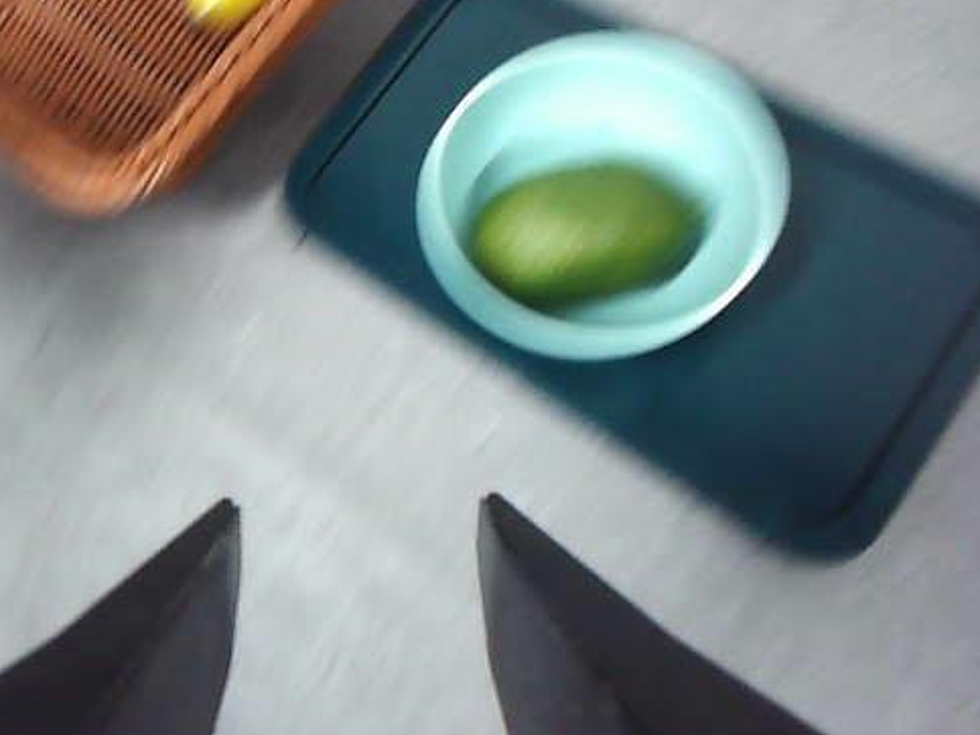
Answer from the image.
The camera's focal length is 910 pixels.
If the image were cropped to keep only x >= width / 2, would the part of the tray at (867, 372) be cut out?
no

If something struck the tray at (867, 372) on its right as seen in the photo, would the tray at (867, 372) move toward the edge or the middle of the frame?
the middle

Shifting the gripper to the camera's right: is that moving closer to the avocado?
yes

